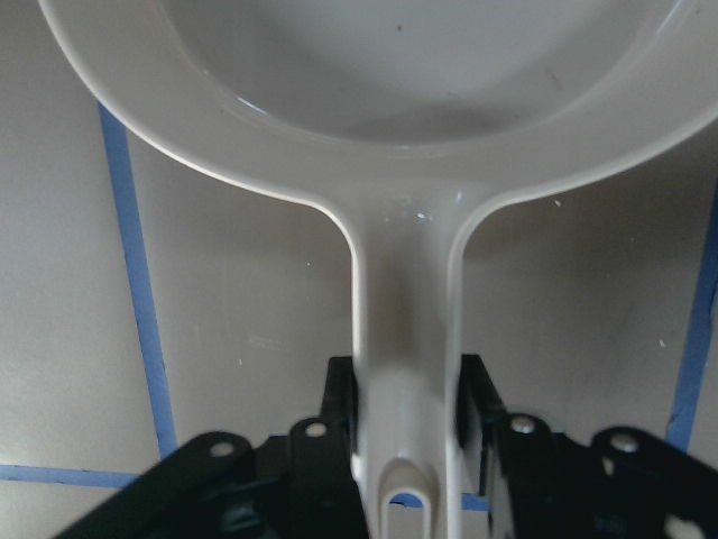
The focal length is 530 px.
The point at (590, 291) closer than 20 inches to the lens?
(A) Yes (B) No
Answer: A
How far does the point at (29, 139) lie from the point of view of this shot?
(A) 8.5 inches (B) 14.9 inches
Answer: A
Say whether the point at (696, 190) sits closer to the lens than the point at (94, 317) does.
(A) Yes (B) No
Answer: A
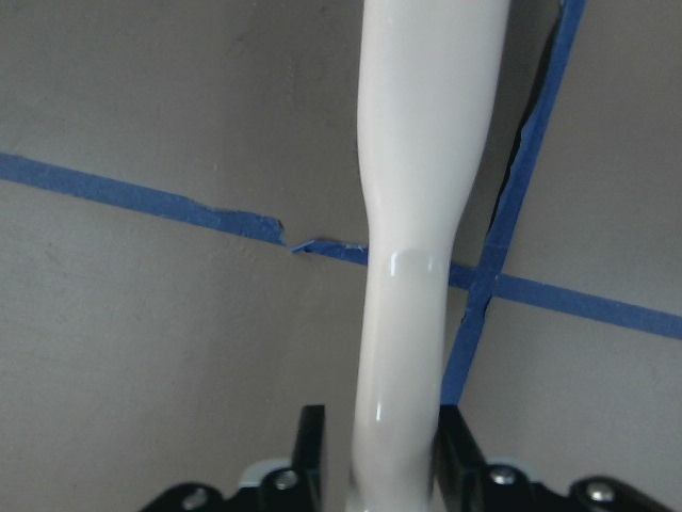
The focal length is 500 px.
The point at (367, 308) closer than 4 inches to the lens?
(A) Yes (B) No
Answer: B
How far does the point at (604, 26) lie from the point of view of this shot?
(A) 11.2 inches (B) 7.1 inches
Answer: B
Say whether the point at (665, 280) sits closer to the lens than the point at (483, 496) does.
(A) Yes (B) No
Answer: B
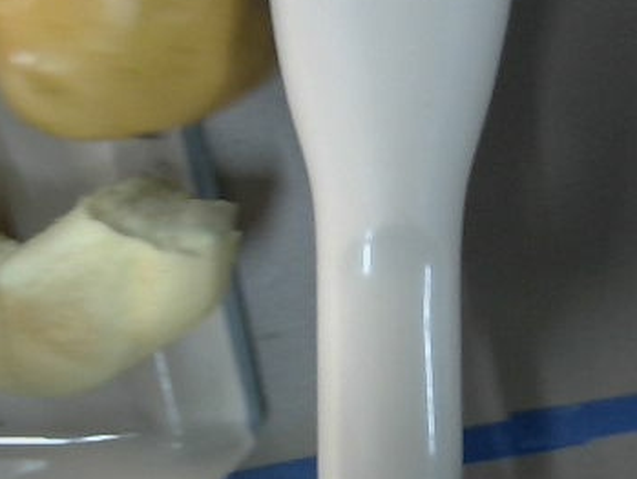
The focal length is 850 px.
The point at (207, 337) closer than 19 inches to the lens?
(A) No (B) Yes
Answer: B
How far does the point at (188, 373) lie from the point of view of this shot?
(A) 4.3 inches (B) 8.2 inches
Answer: B
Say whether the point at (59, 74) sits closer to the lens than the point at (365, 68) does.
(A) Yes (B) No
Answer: B
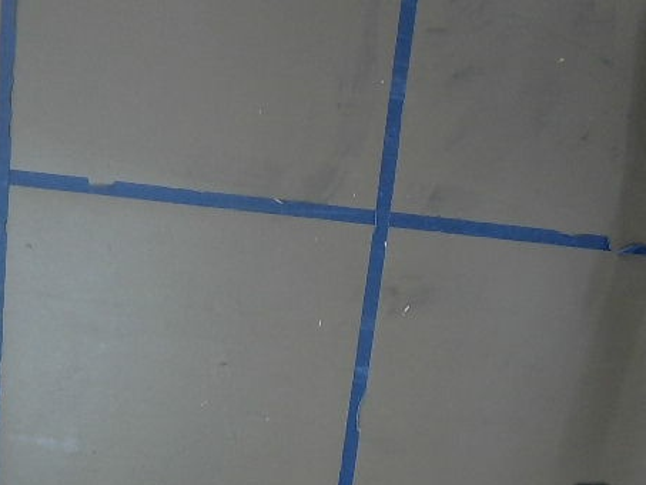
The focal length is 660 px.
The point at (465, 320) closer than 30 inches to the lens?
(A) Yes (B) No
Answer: A
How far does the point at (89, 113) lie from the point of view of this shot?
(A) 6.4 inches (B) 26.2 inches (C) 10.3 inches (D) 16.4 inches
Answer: D
